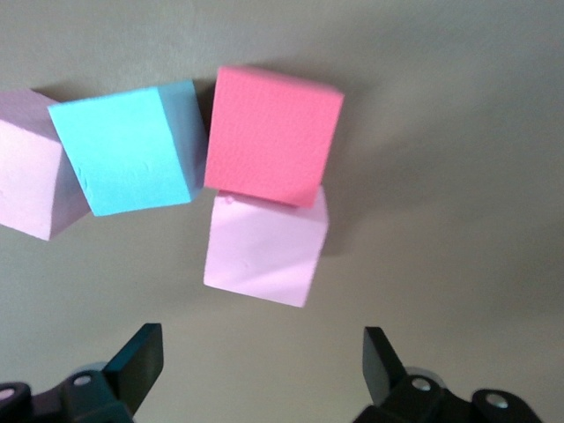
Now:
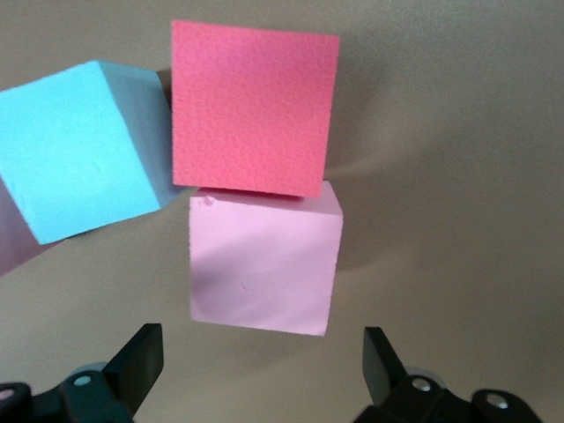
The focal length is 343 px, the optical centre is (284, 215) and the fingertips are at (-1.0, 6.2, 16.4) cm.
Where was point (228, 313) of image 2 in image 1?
[232, 283]
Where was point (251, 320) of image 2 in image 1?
[249, 290]
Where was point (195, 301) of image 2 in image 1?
[208, 272]
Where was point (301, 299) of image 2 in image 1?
[289, 280]
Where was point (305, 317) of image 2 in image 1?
[290, 293]
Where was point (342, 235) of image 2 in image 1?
[326, 237]
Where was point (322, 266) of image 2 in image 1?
[307, 259]
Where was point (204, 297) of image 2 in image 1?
[215, 270]
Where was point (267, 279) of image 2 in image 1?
[265, 262]
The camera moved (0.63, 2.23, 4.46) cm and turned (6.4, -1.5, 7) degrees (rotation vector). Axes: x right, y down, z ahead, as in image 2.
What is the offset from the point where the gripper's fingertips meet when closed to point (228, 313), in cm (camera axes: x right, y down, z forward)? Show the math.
Match in image 1: (232, 283)
Lens distortion: small
Corrected for the turn = (232, 283) rotated by (-6.4, 1.5, -7) degrees = (251, 329)
Disparity in x = 251 - 228 = 23 px
Pixels from centre = 251 - 284 = -33 px
Depth = (focal length * move right - pixels from centre * move ahead) / disparity = (343 * 0.63 - (-33) * 4.46) / 23 = (216.09 - (-147.18)) / 23 = 363.27 / 23 = 15.8 cm
Right of the camera = (x - centre x) * depth / focal length = (228 - 284) * 15.8 / 343 = -2.6 cm
Down from the camera = (y - centre y) * depth / focal length = (313 - 215) * 15.8 / 343 = 4.5 cm
Offset = (right, down, depth) - fingertips = (-2.6, 4.5, 15.8) - (-1.0, 6.2, 16.4) = (-1.6, -1.7, -0.6) cm
Would closing now pinch that exact spot? maybe
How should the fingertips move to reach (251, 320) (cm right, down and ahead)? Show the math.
Match in image 1: (249, 290)
Lens distortion: small
Corrected for the turn = (249, 290) rotated by (-6.4, 1.5, -7) degrees = (269, 334)
Disparity in x = 269 - 251 = 18 px
Pixels from centre = 269 - 284 = -15 px
Depth = (focal length * move right - pixels from centre * move ahead) / disparity = (343 * 0.63 - (-15) * 4.46) / 18 = (216.09 - (-66.9)) / 18 = 282.99 / 18 = 15.7 cm
Right of the camera = (x - centre x) * depth / focal length = (251 - 284) * 15.7 / 343 = -1.5 cm
Down from the camera = (y - centre y) * depth / focal length = (320 - 215) * 15.7 / 343 = 4.8 cm
Offset = (right, down, depth) - fingertips = (-1.5, 4.8, 15.7) - (-1.0, 6.2, 16.4) = (-0.5, -1.4, -0.7) cm
Would closing now pinch that exact spot? maybe
